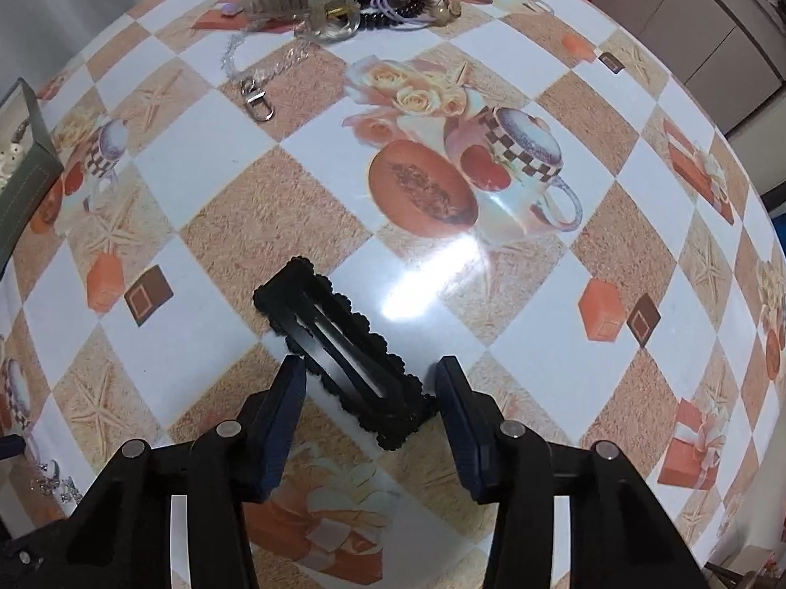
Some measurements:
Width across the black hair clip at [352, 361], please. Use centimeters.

That'd be about 2.5 centimeters.

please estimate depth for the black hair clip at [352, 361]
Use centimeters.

11.9 centimeters from the camera.

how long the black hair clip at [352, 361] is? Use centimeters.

8.0 centimeters end to end.

